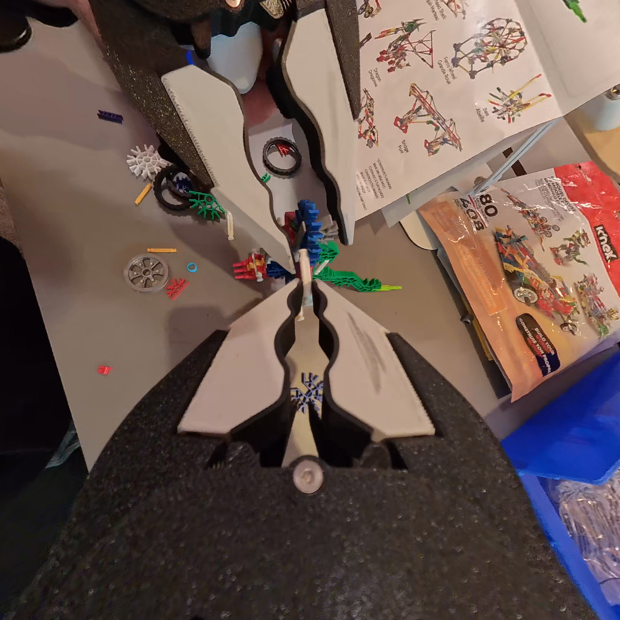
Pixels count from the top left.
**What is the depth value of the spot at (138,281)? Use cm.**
25 centimeters

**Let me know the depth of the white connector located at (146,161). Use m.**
0.27 meters

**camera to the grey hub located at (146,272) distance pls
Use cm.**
25 centimeters

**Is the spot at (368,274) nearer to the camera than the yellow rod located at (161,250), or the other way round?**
the yellow rod located at (161,250)

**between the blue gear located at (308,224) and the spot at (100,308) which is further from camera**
the spot at (100,308)

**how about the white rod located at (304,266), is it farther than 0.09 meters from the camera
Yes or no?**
yes

